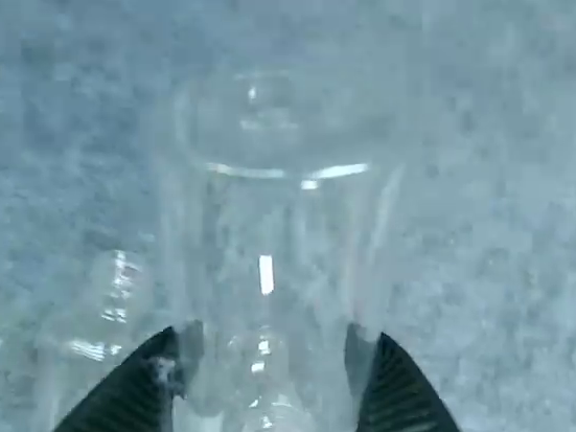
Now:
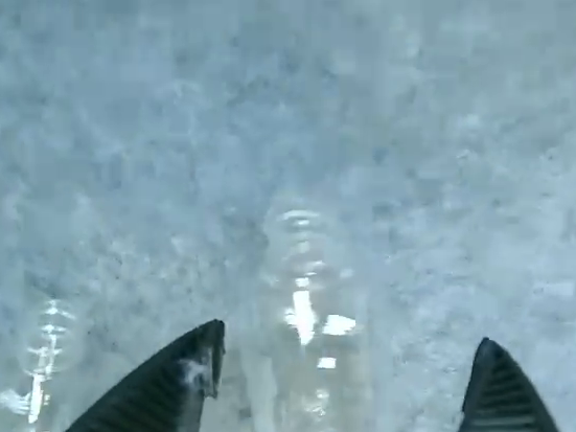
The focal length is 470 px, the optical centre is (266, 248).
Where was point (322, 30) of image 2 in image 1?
out of view
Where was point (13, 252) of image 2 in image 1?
[74, 211]
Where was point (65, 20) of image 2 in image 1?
out of view
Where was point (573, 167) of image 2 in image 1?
out of view
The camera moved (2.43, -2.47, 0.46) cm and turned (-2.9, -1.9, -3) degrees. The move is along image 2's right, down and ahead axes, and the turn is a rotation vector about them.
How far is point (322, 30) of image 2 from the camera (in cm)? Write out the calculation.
Same point in image 1: out of view, so can't triangulate
Depth by eye ≈ 11.9 cm
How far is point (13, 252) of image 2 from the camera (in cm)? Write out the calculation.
Same point in image 1: (74, 211)
Lens distortion: small
With the camera's turn undone = (74, 211) rotated by (2.9, 1.9, 3) degrees = (94, 178)
Disparity in x = 94 − 13 = 81 px
Pixels from centre = 94 − 266 = -172 px
Depth = (focal length × move right − pixels from centre × move ahead) / disparity = (470 × 2.43 − (-172) × 0.46) / 81 = (1142.1 − (-79.12)) / 81 = 1221.22 / 81 = 15.1 cm
